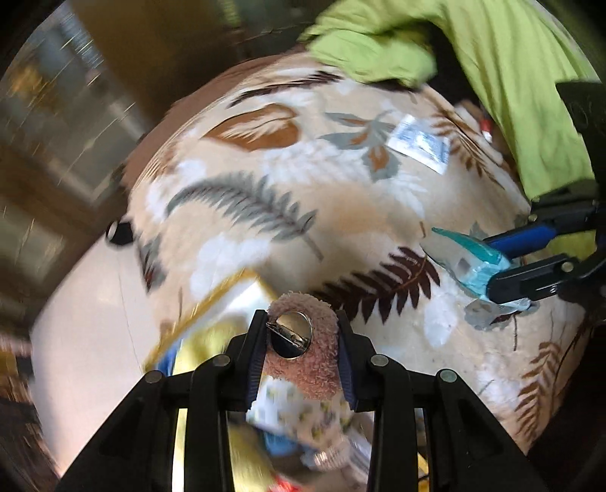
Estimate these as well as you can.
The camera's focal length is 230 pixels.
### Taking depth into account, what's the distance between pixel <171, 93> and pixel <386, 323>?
It's about 96.1 cm.

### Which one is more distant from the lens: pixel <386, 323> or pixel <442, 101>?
Pixel <442, 101>.

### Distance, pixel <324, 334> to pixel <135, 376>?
Estimated: 94.1 cm.

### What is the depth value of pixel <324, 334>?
Pixel <324, 334> sits about 10.2 cm away.

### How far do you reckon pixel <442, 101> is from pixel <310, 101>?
It's about 22.8 cm.

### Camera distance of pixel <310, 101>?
About 32.6 cm from the camera.

